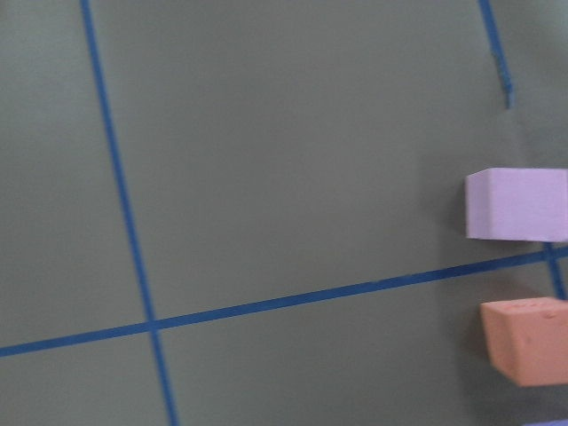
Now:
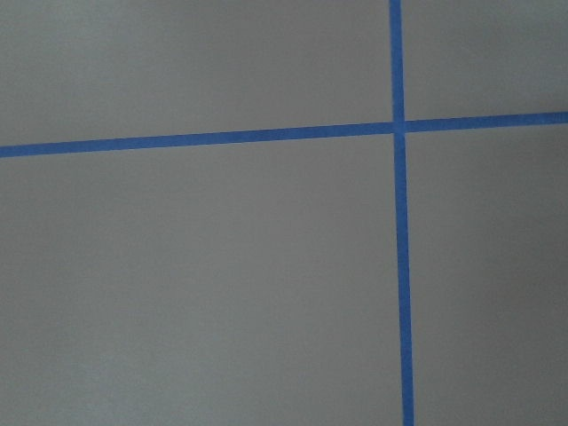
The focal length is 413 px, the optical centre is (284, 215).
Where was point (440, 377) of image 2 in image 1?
out of view
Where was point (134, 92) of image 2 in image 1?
out of view
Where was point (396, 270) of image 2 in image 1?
out of view
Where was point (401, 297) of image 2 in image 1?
out of view
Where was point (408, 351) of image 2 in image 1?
out of view
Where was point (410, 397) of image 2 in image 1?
out of view
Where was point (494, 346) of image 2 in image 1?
out of view
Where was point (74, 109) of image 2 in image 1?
out of view
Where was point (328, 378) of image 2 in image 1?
out of view
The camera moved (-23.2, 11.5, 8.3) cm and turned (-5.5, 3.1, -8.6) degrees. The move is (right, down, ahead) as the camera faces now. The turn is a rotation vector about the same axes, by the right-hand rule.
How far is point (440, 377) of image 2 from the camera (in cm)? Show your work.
Same point in image 1: out of view, so can't triangulate
Depth ~ 35.3 cm
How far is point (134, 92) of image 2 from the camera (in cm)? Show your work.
Same point in image 1: out of view, so can't triangulate
Depth ~ 35.4 cm
